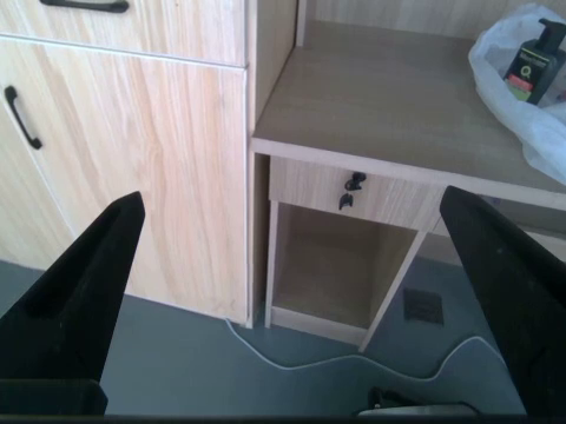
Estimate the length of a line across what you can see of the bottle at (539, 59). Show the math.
Physical size ~ 6.6 cm
Endpoints: (520, 47), (556, 71)
Size in pixels = sqrt((556 - 520)**2 + (71 - 47)**2) = 43 px
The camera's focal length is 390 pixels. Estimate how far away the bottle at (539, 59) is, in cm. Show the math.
Distance from the camera = focal length * physical size / size in pixels = 390 * 6.6 / 43 = 59.9 cm
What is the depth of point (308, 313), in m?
1.028
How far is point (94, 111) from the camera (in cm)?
63.7
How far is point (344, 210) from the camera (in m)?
0.677
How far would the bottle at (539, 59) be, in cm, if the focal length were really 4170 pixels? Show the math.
Distance from the camera = focal length * physical size / size in pixels = 4170 * 6.6 / 43 = 640.0 cm
